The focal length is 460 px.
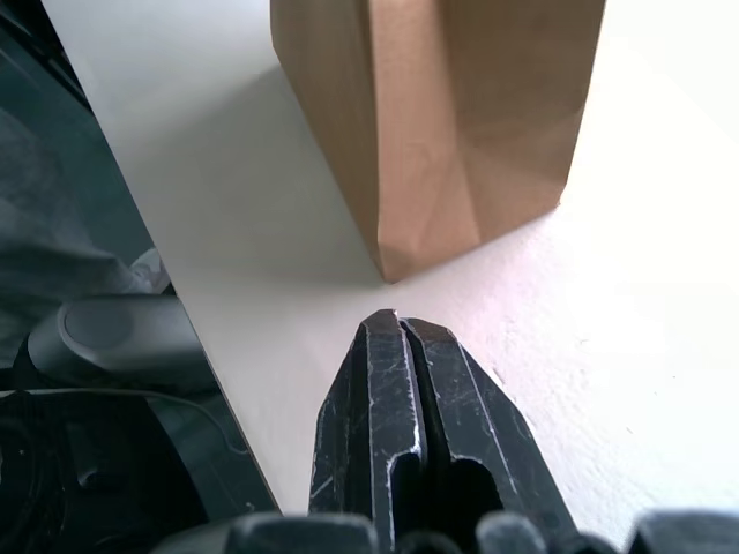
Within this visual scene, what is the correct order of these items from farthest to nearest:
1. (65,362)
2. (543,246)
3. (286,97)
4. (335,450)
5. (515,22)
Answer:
(65,362), (286,97), (543,246), (515,22), (335,450)

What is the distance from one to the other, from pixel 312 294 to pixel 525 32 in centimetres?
10.9

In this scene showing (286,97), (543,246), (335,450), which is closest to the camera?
(335,450)

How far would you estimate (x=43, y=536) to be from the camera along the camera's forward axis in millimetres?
292

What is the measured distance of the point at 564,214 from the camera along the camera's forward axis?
0.168m

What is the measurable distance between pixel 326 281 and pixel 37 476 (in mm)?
288

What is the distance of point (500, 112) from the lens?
0.450ft

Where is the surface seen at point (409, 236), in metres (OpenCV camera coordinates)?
(0.015, -0.014, 0.151)

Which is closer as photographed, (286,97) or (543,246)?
(543,246)

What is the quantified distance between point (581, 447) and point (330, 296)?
0.313ft

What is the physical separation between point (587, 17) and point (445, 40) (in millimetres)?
36

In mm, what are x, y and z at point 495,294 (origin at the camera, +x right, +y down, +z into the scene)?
(46, 6, 160)

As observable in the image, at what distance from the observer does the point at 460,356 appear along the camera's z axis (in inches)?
2.95

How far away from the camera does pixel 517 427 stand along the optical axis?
0.064 meters

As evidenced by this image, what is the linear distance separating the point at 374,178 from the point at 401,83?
28mm

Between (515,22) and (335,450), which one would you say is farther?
(515,22)

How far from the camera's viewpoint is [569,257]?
16.3 centimetres

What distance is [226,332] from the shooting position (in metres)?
0.171

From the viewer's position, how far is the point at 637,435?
0.132 metres

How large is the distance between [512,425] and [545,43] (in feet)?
0.351

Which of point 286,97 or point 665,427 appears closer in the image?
point 665,427

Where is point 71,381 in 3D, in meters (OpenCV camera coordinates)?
(-0.250, 0.089, 0.385)

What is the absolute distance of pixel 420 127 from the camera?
131 millimetres
